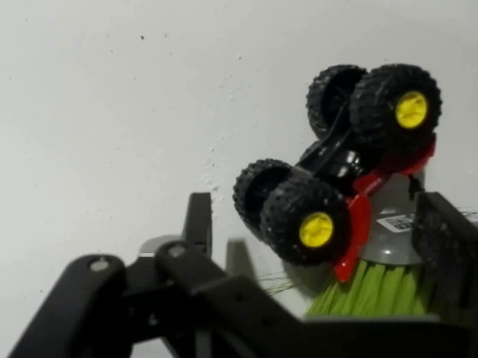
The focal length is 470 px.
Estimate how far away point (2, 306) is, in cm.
19.6
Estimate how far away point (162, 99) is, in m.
0.197
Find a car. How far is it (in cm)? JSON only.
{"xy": [301, 203], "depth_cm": 15.5}
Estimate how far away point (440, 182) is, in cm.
22.2
